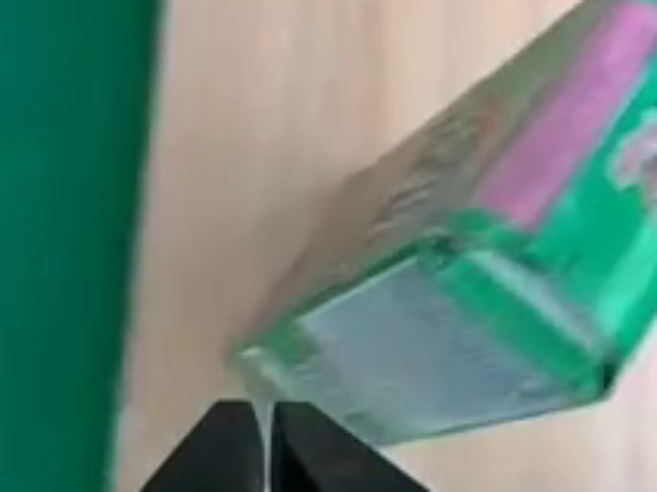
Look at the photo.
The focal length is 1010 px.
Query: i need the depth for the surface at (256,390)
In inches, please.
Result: ~10.6in.
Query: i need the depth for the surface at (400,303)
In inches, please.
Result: ~7.3in.
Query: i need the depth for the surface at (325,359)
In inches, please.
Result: ~8.9in.
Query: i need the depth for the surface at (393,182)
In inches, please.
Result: ~9.6in.
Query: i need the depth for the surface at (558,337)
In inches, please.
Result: ~6.6in.
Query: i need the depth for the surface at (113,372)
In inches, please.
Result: ~11.9in.
